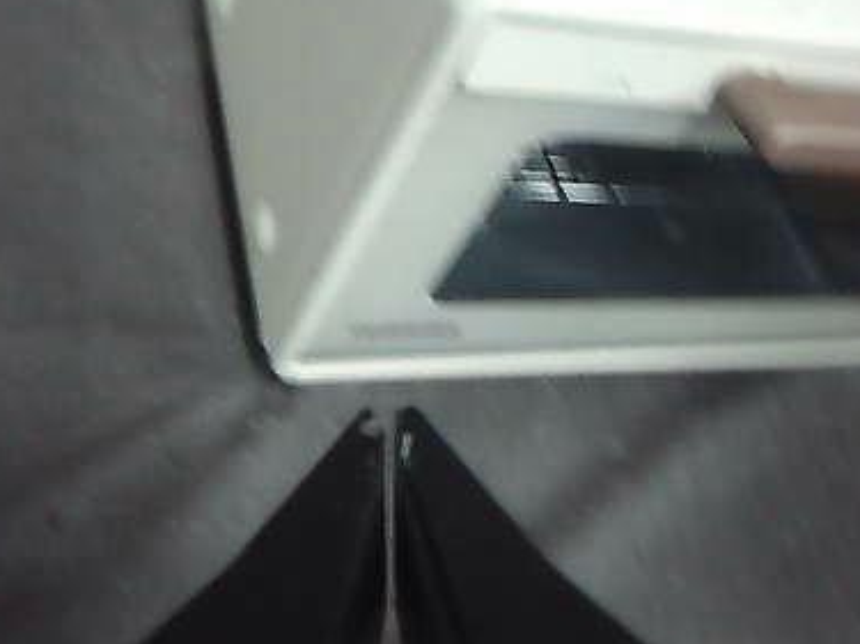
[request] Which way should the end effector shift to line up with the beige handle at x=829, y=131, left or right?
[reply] right
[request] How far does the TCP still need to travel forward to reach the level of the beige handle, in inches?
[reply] 5.9 in
